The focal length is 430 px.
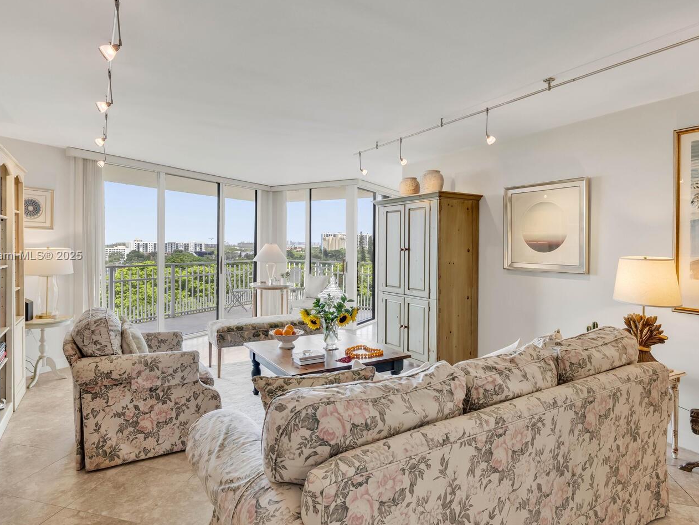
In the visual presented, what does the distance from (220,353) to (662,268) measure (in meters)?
3.70

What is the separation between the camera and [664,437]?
217 cm

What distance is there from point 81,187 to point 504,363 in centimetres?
477

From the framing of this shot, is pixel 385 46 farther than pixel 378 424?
Yes

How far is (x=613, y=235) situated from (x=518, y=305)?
1.03m

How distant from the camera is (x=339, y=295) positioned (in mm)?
3801

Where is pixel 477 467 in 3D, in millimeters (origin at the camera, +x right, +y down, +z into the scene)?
(421, 673, 1417)

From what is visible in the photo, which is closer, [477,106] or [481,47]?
[481,47]

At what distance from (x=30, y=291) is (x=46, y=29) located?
322cm

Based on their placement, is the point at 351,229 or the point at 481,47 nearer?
the point at 481,47

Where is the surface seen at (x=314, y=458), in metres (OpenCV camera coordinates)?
(-0.10, 0.56, 1.22)

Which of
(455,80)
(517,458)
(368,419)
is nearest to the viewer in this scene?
(368,419)

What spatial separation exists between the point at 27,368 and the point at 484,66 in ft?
16.1

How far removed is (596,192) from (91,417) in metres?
3.90

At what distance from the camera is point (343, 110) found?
3.24m

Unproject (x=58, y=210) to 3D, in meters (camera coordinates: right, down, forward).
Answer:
(-3.09, -0.55, 4.53)

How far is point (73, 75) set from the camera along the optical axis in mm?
2605

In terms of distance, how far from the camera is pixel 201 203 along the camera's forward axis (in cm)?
612

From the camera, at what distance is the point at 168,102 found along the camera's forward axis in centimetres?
308

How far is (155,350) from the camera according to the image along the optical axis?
11.6 ft

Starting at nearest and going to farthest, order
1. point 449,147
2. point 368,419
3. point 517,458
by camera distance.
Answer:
point 368,419 → point 517,458 → point 449,147

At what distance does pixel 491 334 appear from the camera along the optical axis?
13.8 feet

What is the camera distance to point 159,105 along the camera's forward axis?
314 cm
